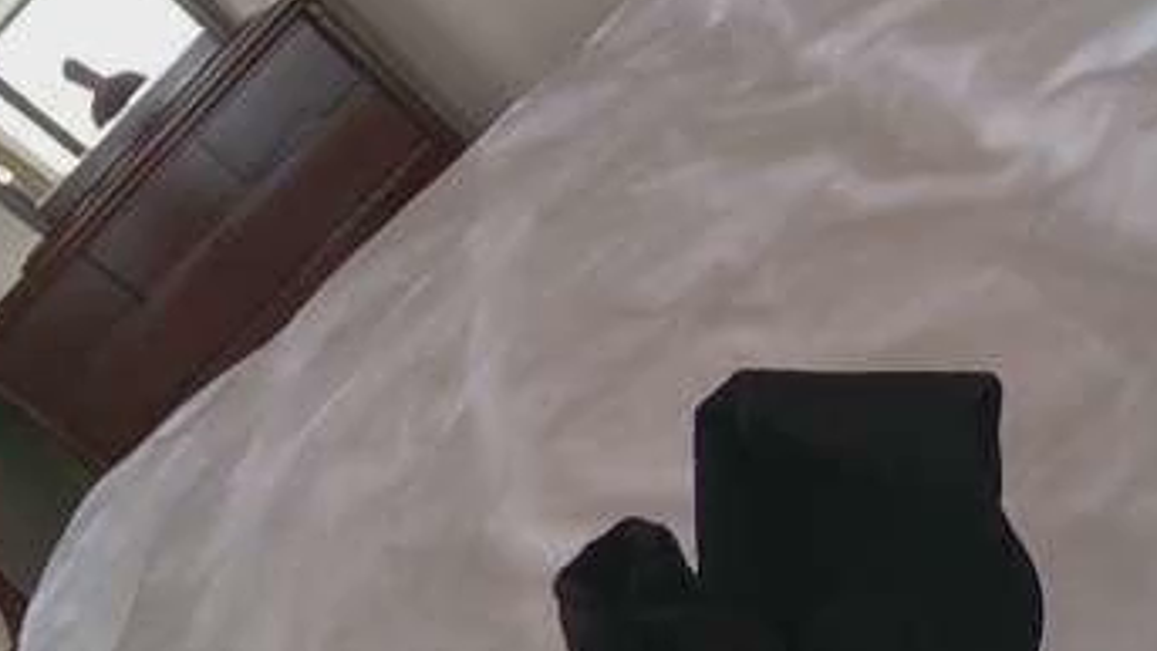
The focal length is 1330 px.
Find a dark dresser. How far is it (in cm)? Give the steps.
Position in the image: (291, 146)
Edge pixels: (22, 406), (380, 62)
Apparent span = √((380 − 22)² + (406 − 62)²) = 496 px
Physical span ≈ 110.4 cm
Depth = focal length × physical span / apparent span = 1330 × 110.4 / 496 = 296.0 cm
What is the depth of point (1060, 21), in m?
0.58
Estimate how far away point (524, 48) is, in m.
3.32
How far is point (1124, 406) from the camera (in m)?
0.40
